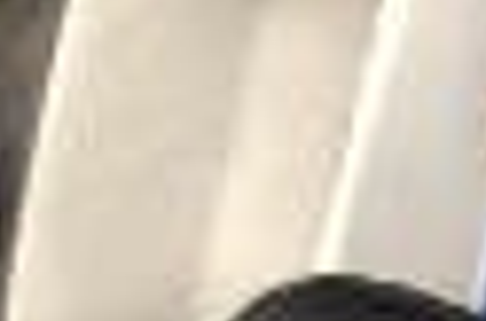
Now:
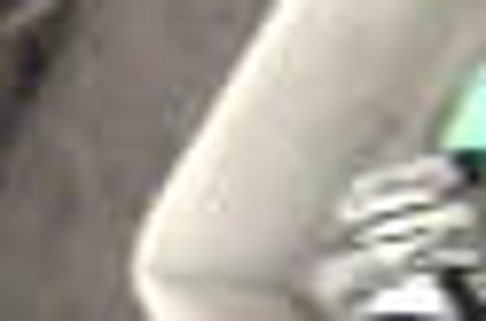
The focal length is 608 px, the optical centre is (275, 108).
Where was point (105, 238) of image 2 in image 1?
out of view
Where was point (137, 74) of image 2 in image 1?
hidden
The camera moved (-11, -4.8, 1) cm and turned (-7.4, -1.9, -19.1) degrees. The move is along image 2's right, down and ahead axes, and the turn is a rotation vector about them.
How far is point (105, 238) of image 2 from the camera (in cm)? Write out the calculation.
In image 1: out of view, so can't triangulate
Estimated depth ~ 157.0 cm
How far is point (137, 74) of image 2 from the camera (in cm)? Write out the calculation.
In image 1: hidden, so can't triangulate
Estimated depth ~ 166.8 cm
